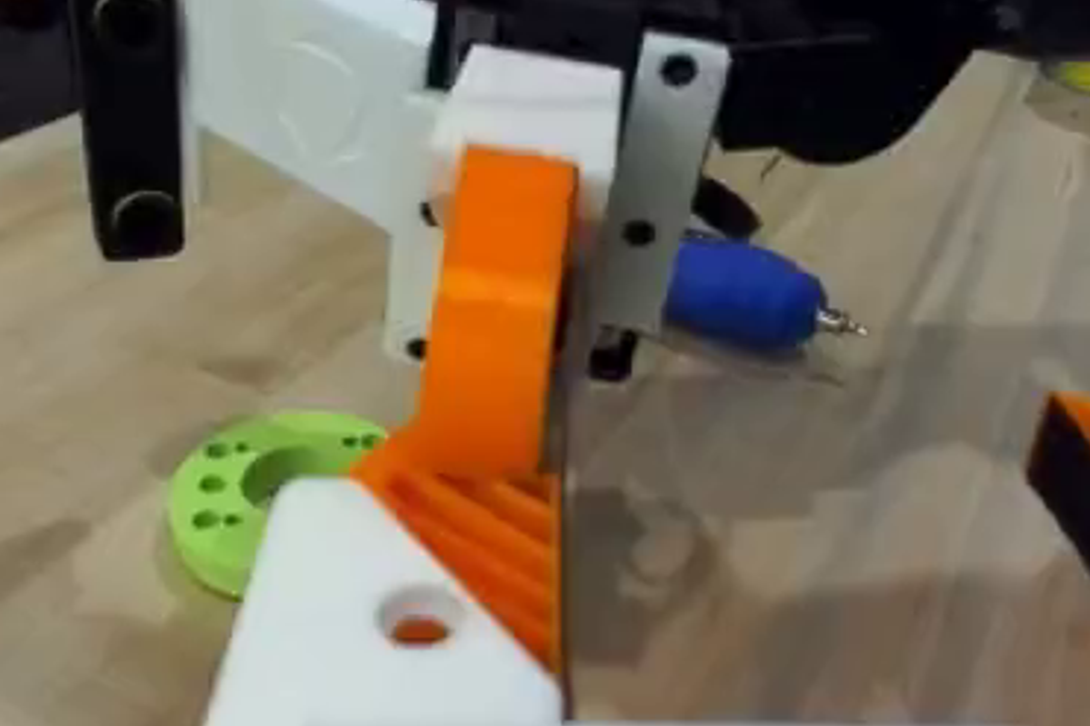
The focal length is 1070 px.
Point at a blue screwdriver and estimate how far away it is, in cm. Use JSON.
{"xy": [735, 289], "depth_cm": 49.2}
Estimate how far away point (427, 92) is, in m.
0.25
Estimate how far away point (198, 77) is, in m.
0.30
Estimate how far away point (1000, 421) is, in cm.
47.5
